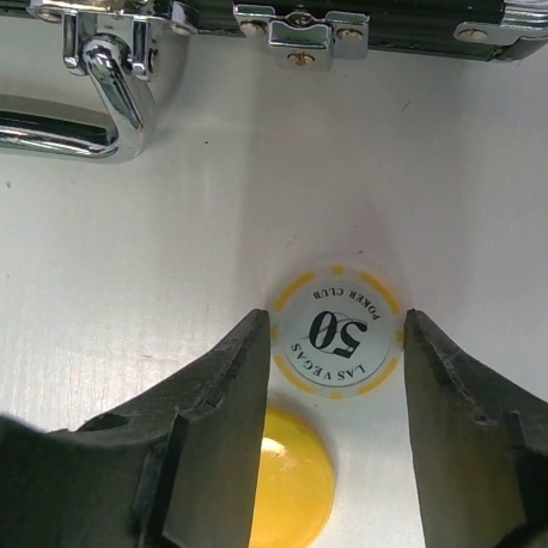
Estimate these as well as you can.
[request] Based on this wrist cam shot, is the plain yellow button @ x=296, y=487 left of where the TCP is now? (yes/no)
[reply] Yes
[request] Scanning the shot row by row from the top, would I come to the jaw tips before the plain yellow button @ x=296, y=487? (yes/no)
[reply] Yes.
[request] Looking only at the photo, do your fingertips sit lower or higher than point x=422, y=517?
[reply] The fingertips are higher in the photo.
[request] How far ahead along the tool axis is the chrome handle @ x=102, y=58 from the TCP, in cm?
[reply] The chrome handle @ x=102, y=58 is 2.4cm ahead.
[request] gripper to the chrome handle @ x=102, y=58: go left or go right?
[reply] I'm going with left.
